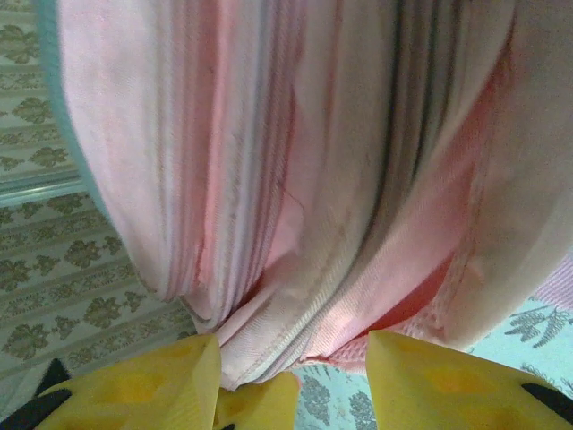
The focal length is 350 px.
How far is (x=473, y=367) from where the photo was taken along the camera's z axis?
0.07 meters

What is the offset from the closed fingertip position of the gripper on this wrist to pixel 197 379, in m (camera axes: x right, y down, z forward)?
(-0.020, -0.001, -0.021)

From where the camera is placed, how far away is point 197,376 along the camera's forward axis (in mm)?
73

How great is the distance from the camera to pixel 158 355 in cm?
7.7

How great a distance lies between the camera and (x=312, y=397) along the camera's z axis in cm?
39.8

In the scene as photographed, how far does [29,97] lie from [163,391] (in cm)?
73.3

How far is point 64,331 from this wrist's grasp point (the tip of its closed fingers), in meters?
0.78

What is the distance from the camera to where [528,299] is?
6.86 inches

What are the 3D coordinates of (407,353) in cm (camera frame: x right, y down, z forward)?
(2.6, 3.0, 7.5)

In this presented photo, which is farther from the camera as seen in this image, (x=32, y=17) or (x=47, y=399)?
(x=32, y=17)

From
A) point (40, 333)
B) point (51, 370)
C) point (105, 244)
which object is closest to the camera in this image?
point (51, 370)

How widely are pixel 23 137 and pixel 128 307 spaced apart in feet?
1.31

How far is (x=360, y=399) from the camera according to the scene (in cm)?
32.2

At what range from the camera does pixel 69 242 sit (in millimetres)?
774

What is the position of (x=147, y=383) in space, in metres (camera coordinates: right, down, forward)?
(-0.029, 0.035, 0.072)

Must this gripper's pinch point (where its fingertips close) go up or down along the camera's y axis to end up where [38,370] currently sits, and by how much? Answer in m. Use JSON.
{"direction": "down", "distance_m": 0.030}

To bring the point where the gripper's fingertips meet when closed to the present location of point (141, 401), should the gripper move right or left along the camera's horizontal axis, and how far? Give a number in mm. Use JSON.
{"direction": "left", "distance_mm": 31}

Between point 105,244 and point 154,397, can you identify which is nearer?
point 154,397

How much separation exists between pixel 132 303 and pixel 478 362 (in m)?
0.81

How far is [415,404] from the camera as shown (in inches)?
2.37

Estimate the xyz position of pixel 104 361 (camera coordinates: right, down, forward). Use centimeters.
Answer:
(-37.3, 29.6, 69.8)

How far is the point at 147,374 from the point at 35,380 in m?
0.11

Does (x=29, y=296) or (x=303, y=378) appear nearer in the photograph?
(x=303, y=378)

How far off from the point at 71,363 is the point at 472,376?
0.81 meters

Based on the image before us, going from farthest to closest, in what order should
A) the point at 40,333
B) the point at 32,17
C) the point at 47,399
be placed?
the point at 40,333 → the point at 32,17 → the point at 47,399

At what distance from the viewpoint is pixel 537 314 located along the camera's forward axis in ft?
0.58

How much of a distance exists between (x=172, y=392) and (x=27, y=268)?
844 millimetres
